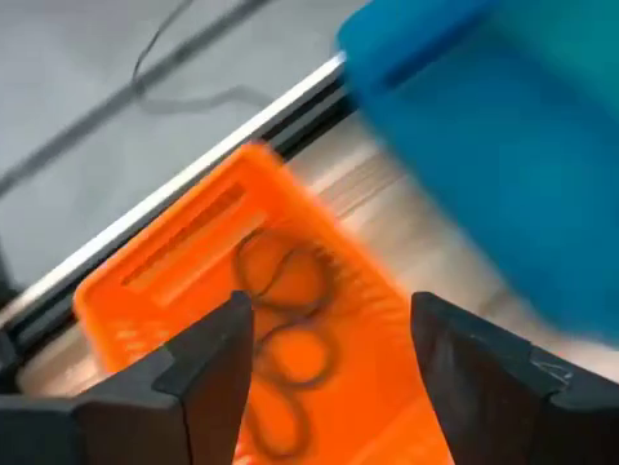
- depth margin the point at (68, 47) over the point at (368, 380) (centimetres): 137.4
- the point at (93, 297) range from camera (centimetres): 18.9
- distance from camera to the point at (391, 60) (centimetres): 23.5
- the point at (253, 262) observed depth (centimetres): 23.3
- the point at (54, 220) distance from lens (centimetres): 131.4
